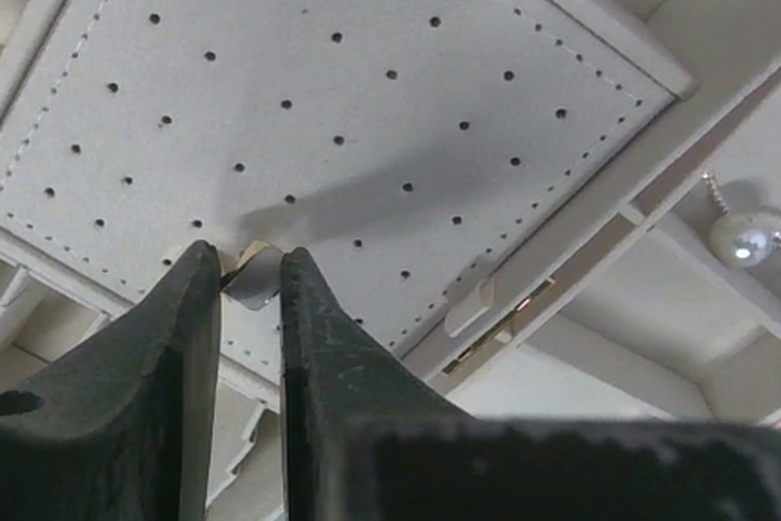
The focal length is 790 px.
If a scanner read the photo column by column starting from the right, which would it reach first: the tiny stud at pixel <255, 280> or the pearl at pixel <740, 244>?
the pearl

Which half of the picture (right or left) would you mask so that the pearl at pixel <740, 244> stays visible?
left

